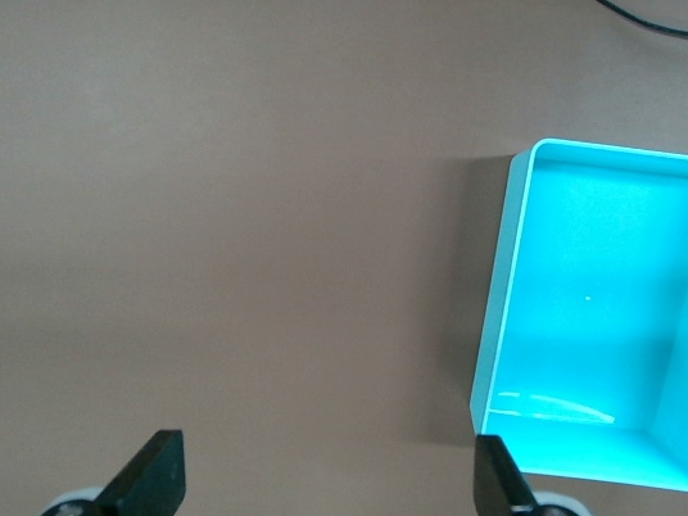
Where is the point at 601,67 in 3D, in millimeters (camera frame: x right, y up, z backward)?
(268, 199, -505)

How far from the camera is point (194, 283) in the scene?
573 mm

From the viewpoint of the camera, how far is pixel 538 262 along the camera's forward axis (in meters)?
0.543

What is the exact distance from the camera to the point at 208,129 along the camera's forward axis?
542 millimetres

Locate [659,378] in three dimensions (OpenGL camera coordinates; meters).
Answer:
(0.367, -0.140, -0.556)

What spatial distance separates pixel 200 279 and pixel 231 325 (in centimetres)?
6.3

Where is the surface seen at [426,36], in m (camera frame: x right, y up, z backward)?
(0.086, 0.229, -0.511)

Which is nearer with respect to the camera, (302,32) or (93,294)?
(302,32)

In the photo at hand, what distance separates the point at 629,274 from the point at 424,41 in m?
0.339

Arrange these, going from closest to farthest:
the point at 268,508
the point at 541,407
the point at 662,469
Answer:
the point at 662,469 < the point at 541,407 < the point at 268,508

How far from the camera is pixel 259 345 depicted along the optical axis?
22.90 inches

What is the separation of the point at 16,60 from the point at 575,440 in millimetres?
734

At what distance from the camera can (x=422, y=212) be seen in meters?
0.543

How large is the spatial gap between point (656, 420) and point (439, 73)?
470 millimetres

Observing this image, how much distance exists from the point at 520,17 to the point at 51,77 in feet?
1.634

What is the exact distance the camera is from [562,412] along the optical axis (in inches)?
22.48

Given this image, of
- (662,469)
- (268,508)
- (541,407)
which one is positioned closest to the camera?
(662,469)

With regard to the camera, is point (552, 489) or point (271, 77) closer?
point (271, 77)

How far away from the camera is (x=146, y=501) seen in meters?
0.126

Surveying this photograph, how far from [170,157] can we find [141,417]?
1.029 feet

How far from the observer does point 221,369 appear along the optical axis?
589 mm

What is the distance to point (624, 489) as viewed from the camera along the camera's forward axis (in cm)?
58.4

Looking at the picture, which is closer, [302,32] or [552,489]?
[302,32]
